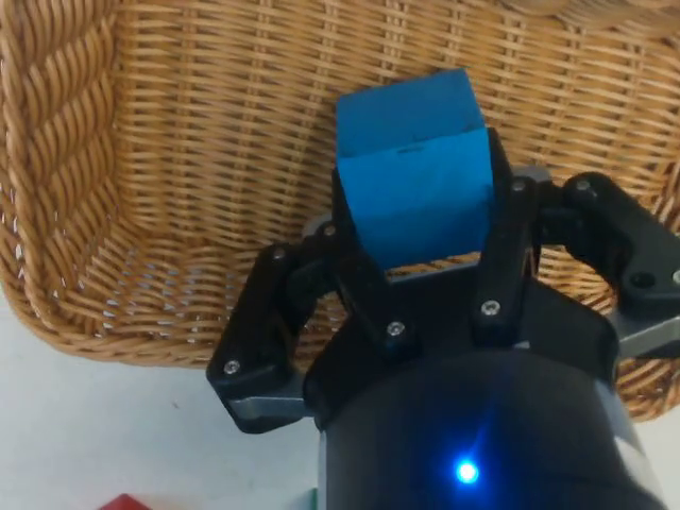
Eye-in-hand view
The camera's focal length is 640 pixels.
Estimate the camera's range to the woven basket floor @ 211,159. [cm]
27.8cm

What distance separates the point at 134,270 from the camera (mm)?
285mm

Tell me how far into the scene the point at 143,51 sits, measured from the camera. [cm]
25.3cm

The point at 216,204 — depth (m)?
0.290m

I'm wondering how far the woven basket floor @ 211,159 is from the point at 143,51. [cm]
5.0cm

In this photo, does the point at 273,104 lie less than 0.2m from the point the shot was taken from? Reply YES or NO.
NO

